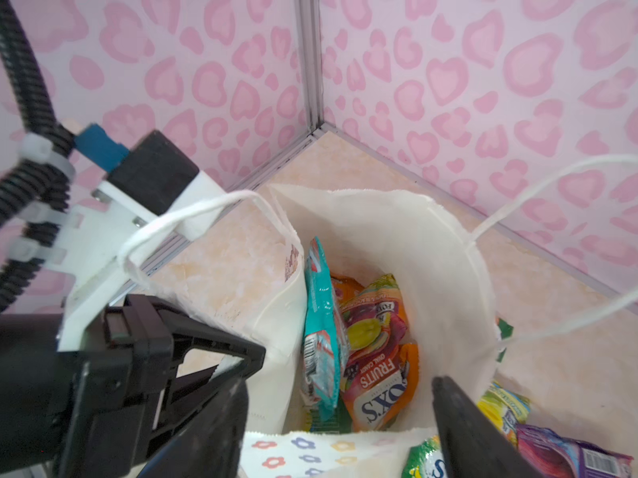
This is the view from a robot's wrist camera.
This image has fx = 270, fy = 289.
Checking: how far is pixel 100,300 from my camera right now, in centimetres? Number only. 11.6
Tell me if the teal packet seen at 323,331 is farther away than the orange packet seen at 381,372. no
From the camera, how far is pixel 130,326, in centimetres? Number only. 12.1
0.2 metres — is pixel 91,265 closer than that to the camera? yes
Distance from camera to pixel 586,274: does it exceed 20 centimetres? yes
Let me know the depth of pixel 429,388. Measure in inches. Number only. 10.2
